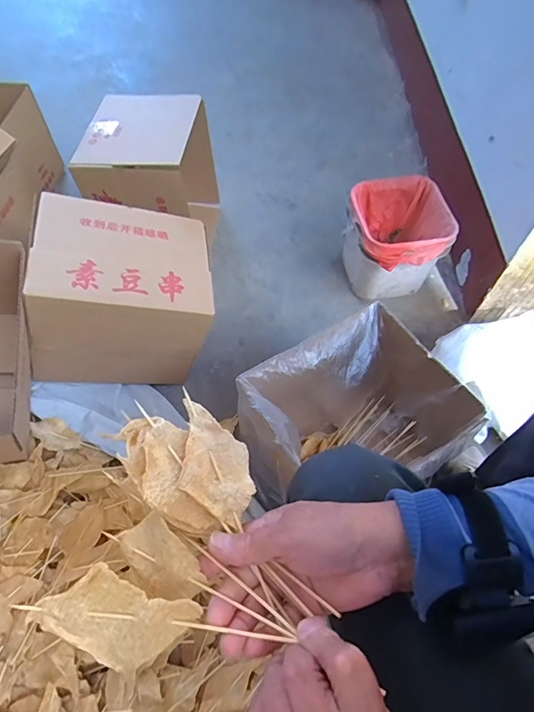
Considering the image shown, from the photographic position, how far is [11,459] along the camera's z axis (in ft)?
2.341

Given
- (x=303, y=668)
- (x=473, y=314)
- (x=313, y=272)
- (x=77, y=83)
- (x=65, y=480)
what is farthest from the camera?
(x=77, y=83)

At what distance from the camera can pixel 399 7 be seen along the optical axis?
1450 mm

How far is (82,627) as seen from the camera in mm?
278

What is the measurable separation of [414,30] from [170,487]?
1.621 m

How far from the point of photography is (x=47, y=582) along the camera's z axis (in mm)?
632

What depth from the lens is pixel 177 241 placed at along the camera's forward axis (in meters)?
0.778

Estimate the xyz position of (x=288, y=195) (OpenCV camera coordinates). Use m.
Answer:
(0.064, -0.481, 1.256)

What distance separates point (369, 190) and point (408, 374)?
0.456m

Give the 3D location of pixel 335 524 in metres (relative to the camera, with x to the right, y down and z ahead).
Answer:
(0.047, 0.115, 0.284)

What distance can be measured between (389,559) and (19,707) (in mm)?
598

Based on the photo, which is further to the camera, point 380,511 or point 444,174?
point 444,174

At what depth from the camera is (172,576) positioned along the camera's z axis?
30.5 centimetres

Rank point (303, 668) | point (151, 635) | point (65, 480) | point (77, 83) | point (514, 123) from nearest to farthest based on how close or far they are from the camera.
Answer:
point (303, 668) < point (151, 635) < point (65, 480) < point (514, 123) < point (77, 83)

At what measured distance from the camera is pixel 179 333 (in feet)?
2.488

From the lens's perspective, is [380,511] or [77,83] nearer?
[380,511]

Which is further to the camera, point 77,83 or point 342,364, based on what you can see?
point 77,83

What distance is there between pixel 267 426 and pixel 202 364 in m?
0.364

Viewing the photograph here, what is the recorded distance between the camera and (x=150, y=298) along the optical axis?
690mm

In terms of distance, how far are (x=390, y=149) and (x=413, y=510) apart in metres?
1.320

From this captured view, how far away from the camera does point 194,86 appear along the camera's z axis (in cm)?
155.7

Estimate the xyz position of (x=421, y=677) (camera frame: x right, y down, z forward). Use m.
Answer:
(0.114, 0.236, 0.303)

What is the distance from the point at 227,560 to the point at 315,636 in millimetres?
75
